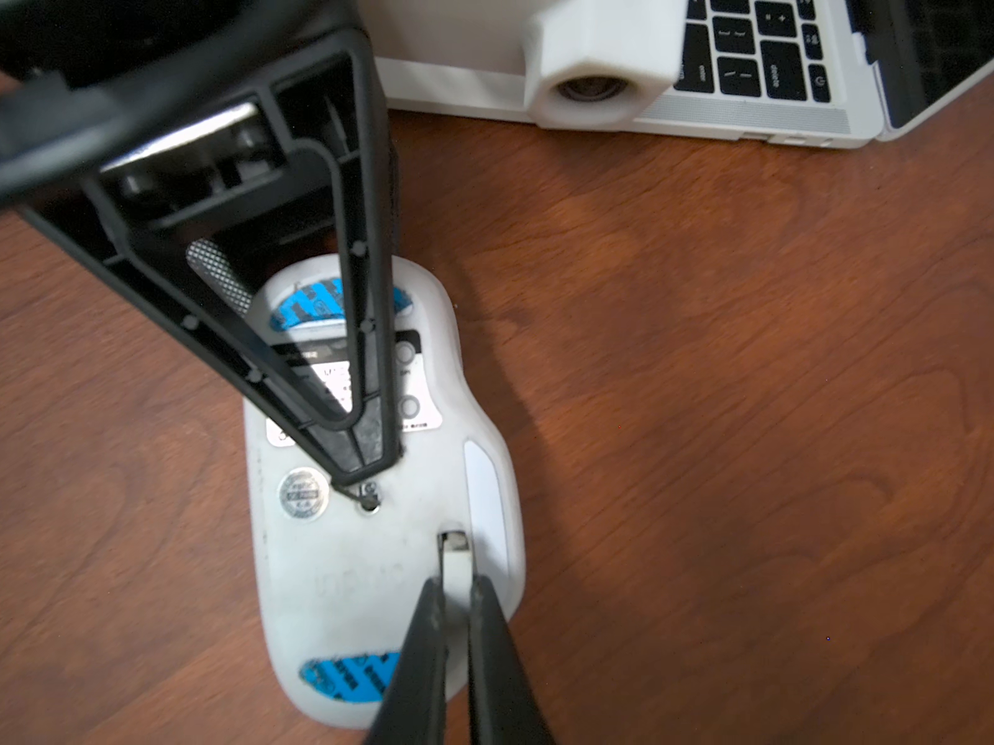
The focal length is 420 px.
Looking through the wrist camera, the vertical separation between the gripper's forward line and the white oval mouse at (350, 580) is 0.003 metres up.
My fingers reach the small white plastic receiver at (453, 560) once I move 0.003 metres to the left, 0.010 metres up and 0.003 metres forward.
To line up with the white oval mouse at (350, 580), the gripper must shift left.
